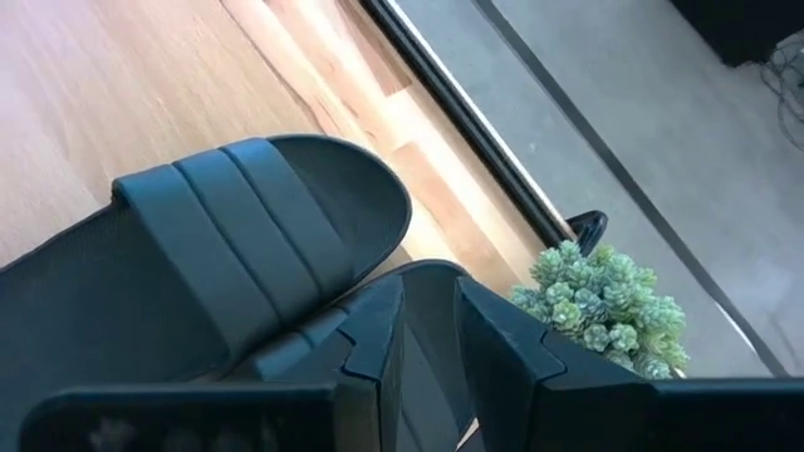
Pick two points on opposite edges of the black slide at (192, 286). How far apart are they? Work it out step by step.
Physical size: about 9.5 cm
Opposite edges: (152, 169), (222, 374)
Size in pixels = sqrt((222 - 152)^2 + (374 - 169)^2) = 217 px
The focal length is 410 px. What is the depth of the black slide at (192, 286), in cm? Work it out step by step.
Distance = focal length * physical size / size in pixels = 410 * 9.5 / 217 = 17.9 cm
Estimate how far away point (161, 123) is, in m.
0.378
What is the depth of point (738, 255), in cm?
180.5
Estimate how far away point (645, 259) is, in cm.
163.9
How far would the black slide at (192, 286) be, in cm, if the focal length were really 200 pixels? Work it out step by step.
Distance = focal length * physical size / size in pixels = 200 * 9.5 / 217 = 8.8 cm
